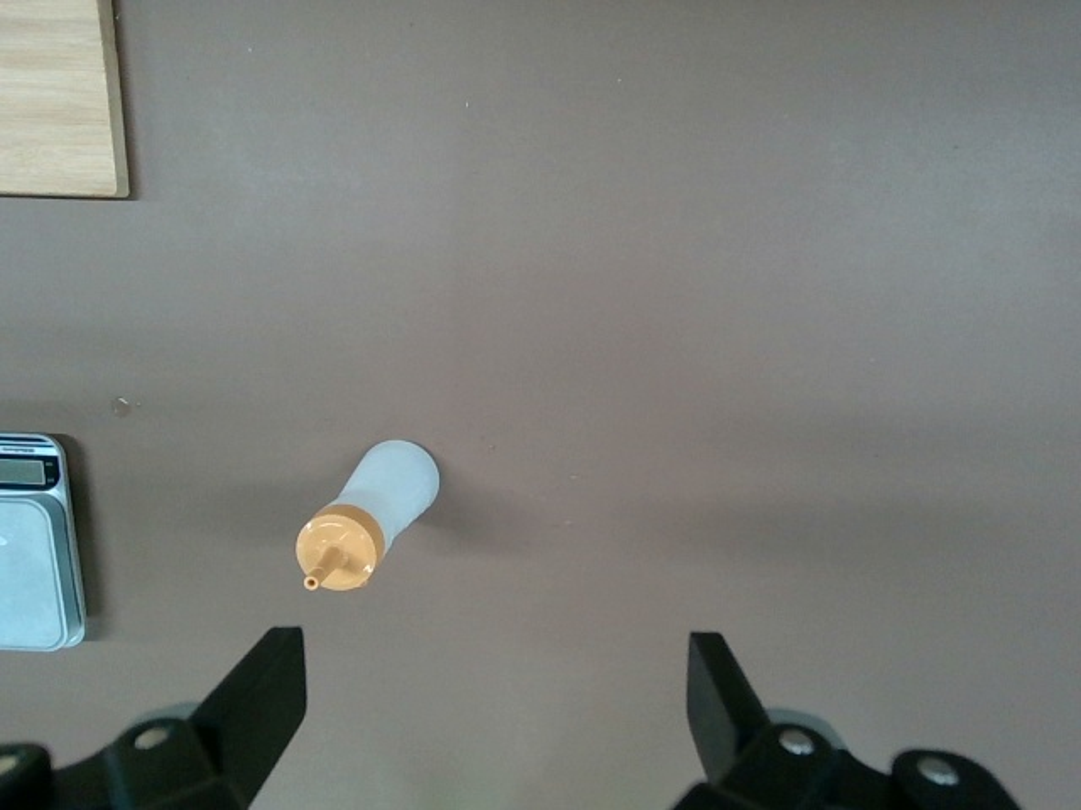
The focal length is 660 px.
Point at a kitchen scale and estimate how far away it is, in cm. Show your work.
Position in the image: (43, 608)
Edges: (43, 436), (43, 650)
Size in pixels = 650 − 436 = 214 px
True size ≈ 19.7 cm
Distance = focal length × true size ÷ size in pixels = 660 × 19.7 ÷ 214 = 60.8 cm
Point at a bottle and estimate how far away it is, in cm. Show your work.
Position in the image: (392, 485)
Edges: (337, 496), (392, 541)
Size in pixels = √((392 − 337)² + (541 − 496)²) = 71 px
True size ≈ 4.8 cm
Distance = focal length × true size ÷ size in pixels = 660 × 4.8 ÷ 71 = 44.6 cm
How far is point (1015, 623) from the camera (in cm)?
57.5
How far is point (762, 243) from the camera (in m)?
0.52
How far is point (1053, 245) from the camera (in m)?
0.51
